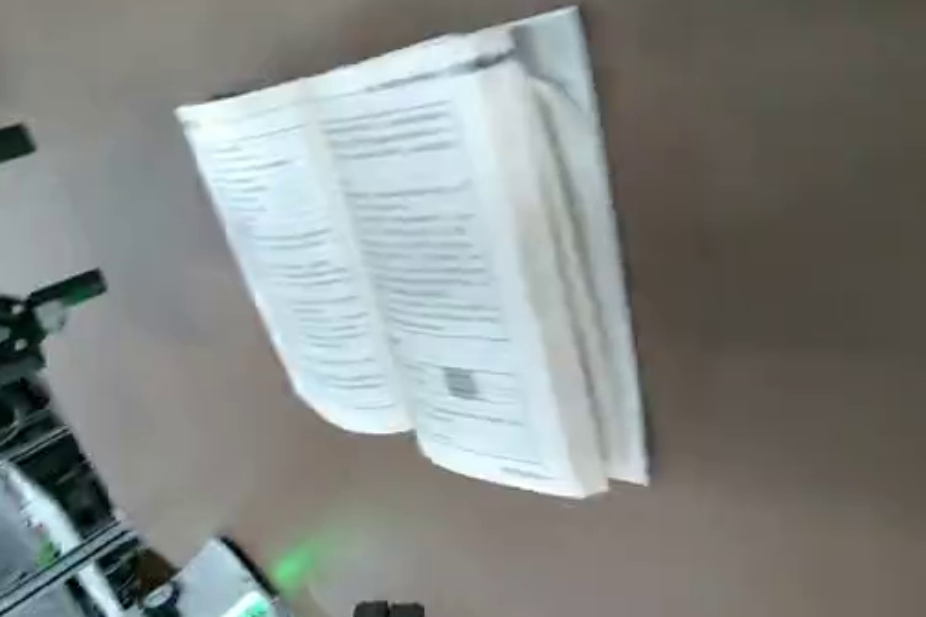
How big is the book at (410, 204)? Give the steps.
Real span ≈ 24.0 cm
Edges: (377, 57), (471, 476)
Apparent span = √((471 - 377)² + (476 - 57)²) = 429 px
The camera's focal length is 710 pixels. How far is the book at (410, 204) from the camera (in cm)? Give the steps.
Depth = focal length · real span / apparent span = 710 · 24.0 / 429 = 39.7 cm
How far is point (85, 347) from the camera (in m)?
1.090
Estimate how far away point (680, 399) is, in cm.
35.2
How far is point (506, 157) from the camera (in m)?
0.307
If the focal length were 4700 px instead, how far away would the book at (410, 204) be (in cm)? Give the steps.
Depth = focal length · real span / apparent span = 4700 · 24.0 / 429 = 262.9 cm
